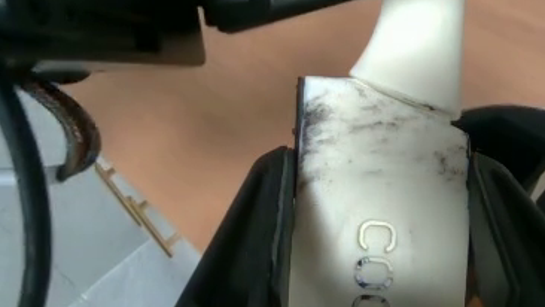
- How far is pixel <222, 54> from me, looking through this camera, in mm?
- Approximately 712mm
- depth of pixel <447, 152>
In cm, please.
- Approximately 12.4cm
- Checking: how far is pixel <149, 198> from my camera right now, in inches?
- Approximately 22.2in
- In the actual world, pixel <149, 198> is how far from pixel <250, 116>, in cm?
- Approximately 15.5cm
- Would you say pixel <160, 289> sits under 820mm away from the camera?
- No
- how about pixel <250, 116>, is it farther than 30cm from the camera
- Yes
